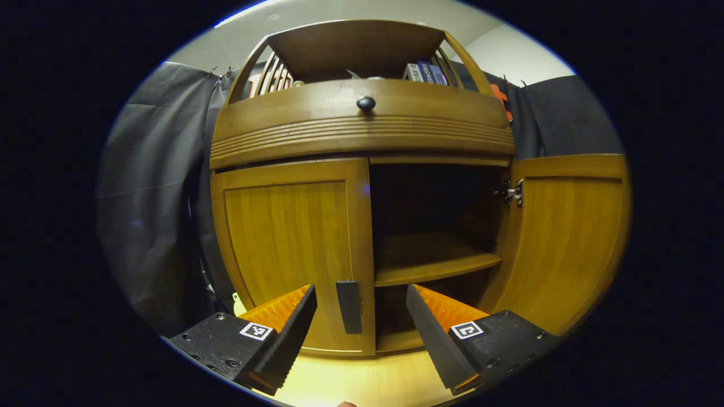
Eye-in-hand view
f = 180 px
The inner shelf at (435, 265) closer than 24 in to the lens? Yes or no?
Yes.

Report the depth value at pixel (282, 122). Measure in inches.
8.5 in.

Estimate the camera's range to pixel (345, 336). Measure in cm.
27.9 cm.

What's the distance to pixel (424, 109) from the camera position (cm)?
21.5 cm.

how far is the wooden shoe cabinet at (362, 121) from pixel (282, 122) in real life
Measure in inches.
4.5 in.

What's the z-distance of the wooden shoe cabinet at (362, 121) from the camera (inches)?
8.5 in.

